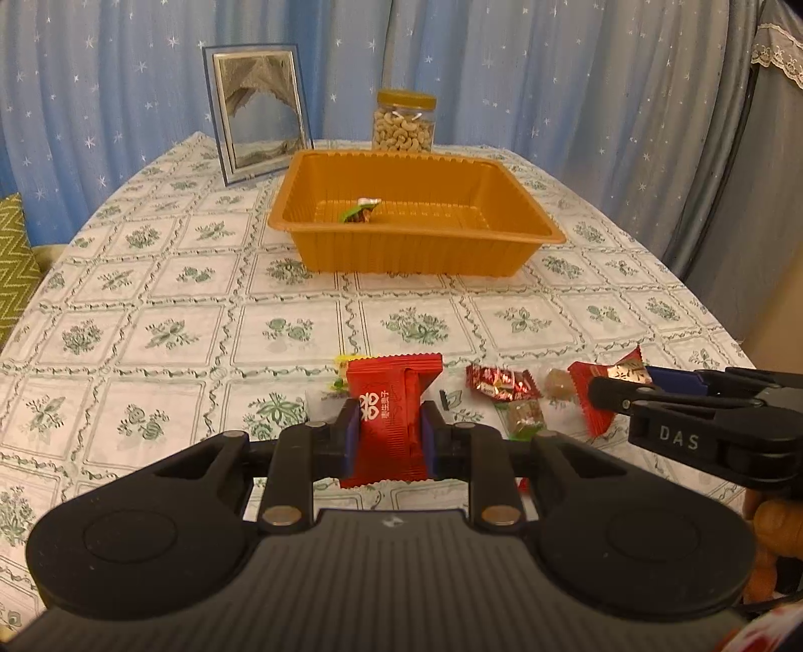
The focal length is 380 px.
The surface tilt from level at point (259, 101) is 73°.
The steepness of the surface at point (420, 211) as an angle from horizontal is 4°.
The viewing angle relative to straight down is 48°.
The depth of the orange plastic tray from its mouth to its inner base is 6 centimeters.
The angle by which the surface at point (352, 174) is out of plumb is 12°.
